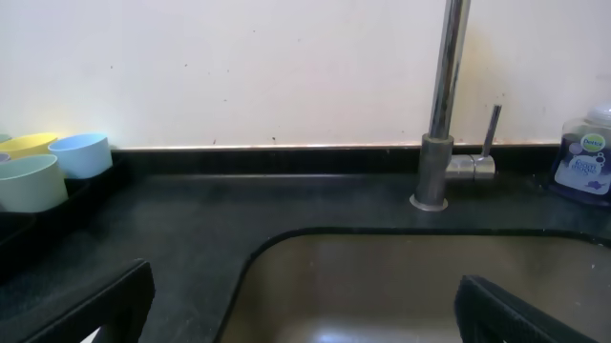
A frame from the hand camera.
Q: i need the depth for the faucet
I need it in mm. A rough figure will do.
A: 399 mm
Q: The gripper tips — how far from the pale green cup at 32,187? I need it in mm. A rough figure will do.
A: 440 mm
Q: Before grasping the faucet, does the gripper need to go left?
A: no
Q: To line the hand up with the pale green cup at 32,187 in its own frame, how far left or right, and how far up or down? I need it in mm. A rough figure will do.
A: 339 mm left, 119 mm down
